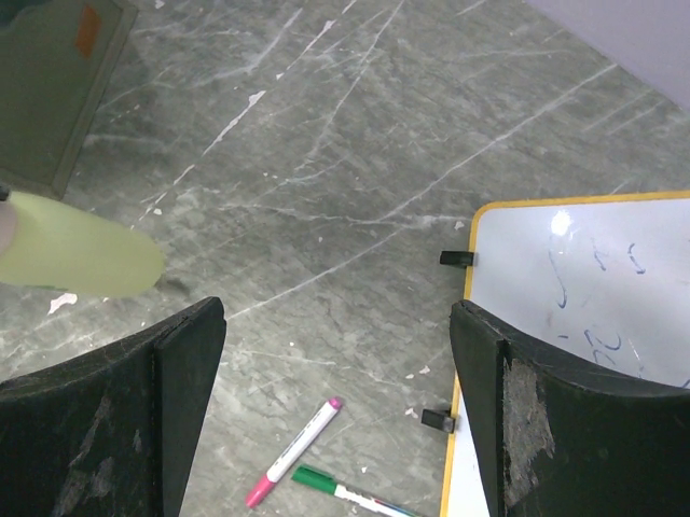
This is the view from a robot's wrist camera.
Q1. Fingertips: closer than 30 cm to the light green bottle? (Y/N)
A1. Y

